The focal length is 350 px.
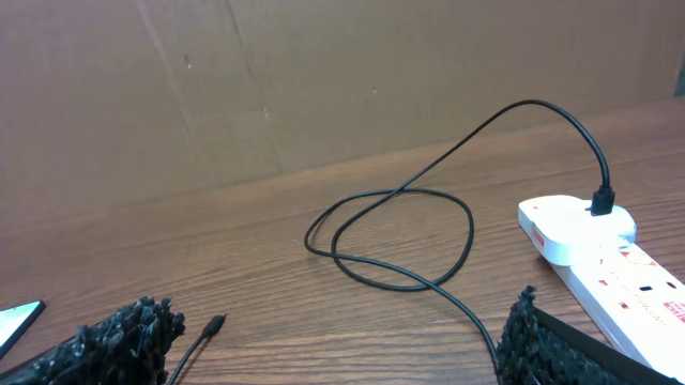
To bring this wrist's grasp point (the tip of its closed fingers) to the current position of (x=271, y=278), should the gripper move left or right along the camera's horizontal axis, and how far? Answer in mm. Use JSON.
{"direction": "left", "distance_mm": 78}

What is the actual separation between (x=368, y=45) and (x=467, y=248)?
35.7 centimetres

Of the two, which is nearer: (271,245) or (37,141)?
(271,245)

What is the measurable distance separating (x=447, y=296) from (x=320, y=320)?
0.391ft

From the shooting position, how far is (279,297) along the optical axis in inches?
14.43

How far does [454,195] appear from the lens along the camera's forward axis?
1.505 feet

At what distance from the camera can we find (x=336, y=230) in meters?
0.452

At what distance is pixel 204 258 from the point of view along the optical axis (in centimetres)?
46.7

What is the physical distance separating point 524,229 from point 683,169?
0.216 m

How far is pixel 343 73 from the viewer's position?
1.875 ft

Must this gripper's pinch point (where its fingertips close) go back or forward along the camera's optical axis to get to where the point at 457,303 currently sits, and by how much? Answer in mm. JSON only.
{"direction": "forward", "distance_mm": 202}

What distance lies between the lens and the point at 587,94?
0.566 metres

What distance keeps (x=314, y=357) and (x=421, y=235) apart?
7.14 inches

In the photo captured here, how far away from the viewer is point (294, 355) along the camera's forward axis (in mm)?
300

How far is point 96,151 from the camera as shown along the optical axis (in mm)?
658

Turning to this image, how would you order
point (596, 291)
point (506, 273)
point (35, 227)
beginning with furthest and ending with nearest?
1. point (35, 227)
2. point (506, 273)
3. point (596, 291)

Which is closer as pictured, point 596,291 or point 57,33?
point 596,291

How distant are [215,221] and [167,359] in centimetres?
25.3

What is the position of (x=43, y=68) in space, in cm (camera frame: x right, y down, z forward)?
(-50.9, -21.0, 59.1)

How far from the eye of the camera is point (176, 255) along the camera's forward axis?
0.493 metres

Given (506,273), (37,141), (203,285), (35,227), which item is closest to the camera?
(506,273)

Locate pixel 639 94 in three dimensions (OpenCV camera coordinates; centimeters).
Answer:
(49.0, -15.8, 56.2)

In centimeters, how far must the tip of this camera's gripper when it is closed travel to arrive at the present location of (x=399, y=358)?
21.2

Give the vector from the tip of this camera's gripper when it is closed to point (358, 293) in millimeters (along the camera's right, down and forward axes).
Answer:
(19, 68, 252)

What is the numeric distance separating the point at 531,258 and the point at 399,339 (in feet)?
0.502

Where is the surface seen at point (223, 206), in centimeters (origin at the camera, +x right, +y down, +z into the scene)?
(-19.9, 2.7, 59.5)

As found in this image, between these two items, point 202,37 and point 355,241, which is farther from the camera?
point 202,37
